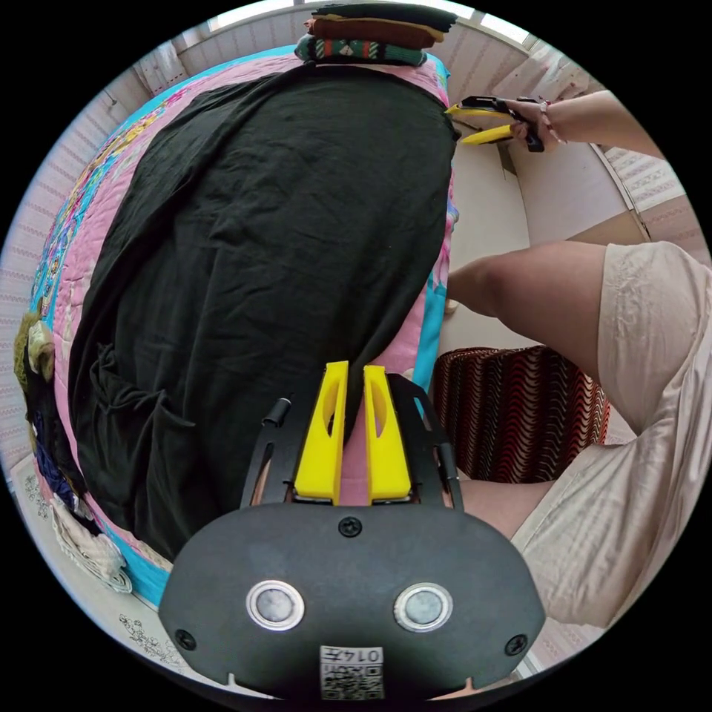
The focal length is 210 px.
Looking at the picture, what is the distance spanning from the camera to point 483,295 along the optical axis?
37.8cm

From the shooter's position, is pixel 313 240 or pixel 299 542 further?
pixel 313 240

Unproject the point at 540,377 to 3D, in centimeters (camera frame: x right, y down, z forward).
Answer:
(33.8, 2.7, 30.4)

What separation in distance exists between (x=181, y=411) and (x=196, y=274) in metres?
0.143

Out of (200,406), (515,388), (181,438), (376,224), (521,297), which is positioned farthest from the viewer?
(515,388)

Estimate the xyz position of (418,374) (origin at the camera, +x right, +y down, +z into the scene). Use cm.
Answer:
(6.5, 1.3, 22.5)

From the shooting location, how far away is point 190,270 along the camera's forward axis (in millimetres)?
164

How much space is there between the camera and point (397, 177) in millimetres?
187

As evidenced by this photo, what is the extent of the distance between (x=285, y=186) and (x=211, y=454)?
294 mm

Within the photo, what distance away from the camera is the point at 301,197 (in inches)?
6.92

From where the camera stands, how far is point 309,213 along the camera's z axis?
177mm

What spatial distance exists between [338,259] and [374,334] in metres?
0.078

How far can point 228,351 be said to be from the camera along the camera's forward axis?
16.4cm

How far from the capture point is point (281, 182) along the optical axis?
17.3cm

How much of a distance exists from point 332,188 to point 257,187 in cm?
9.0

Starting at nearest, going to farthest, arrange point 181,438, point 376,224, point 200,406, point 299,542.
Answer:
point 299,542
point 181,438
point 200,406
point 376,224

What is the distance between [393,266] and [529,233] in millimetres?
1346

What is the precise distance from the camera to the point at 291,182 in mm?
174

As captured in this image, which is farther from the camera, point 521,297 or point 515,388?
point 515,388

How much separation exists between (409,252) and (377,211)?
0.192 feet

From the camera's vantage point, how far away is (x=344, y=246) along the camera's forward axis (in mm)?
181

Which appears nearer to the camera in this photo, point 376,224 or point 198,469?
point 198,469

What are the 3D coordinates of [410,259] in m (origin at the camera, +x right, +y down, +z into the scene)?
(0.050, -0.102, 0.189)
